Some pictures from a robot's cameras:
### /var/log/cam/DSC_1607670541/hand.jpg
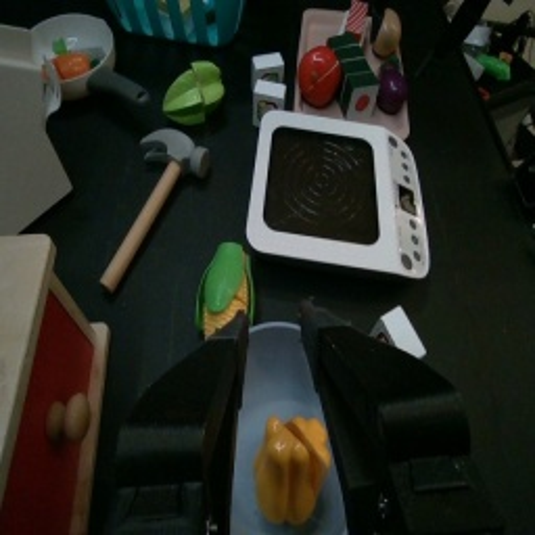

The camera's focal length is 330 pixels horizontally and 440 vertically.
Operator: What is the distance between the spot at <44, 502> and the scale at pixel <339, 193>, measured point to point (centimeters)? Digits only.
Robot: 28.1
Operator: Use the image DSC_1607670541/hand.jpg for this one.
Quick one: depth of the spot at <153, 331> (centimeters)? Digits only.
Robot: 28.8
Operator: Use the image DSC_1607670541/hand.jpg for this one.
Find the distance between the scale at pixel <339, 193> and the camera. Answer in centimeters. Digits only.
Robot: 31.2
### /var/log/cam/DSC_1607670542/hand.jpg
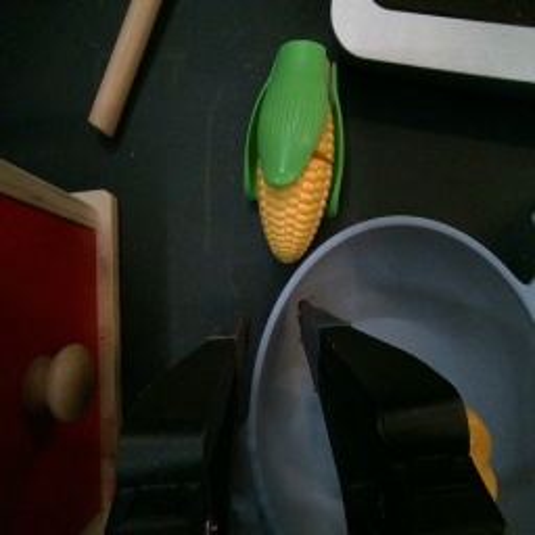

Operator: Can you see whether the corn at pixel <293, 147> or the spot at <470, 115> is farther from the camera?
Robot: spot at <470, 115>
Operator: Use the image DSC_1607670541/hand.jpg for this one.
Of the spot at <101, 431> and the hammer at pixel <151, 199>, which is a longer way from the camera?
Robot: hammer at pixel <151, 199>
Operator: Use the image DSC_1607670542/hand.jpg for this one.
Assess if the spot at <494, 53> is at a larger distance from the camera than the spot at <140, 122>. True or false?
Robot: false
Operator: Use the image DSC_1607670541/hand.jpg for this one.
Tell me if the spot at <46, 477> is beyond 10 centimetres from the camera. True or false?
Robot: true
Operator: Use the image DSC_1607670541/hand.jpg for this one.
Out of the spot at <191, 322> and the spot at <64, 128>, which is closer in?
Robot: spot at <191, 322>
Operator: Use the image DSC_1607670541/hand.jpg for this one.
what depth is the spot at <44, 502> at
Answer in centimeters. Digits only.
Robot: 19.1
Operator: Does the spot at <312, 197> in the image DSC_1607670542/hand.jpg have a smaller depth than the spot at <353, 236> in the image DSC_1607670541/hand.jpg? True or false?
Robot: true
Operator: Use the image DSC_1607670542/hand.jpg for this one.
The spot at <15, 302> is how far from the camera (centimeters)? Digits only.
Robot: 12.3
